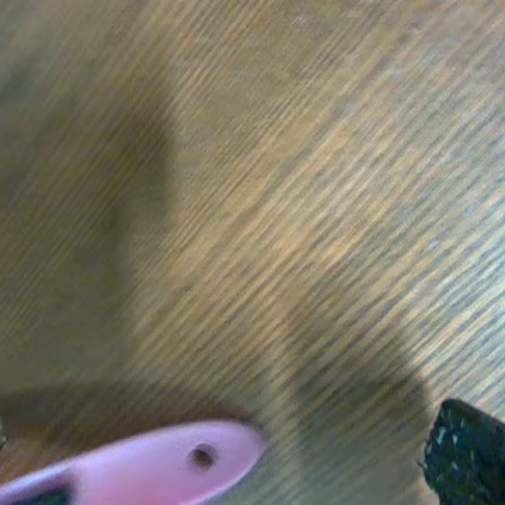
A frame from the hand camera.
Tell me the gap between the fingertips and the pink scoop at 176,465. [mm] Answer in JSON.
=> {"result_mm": 37}
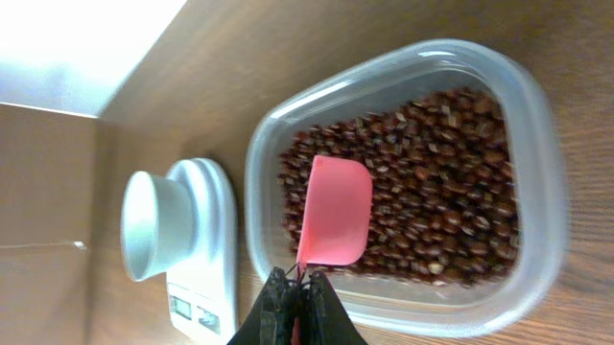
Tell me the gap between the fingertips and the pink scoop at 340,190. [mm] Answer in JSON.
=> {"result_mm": 33}
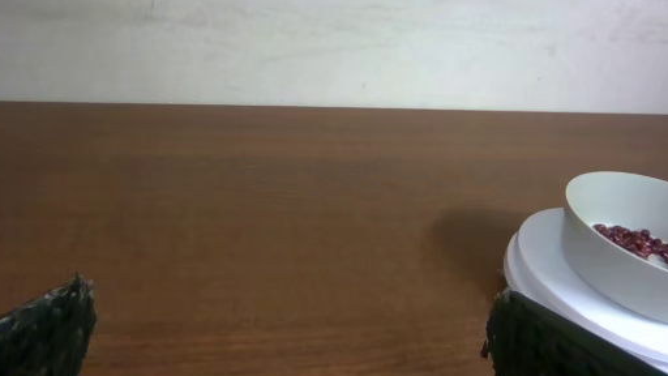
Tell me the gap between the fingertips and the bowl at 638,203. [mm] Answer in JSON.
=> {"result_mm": 349}
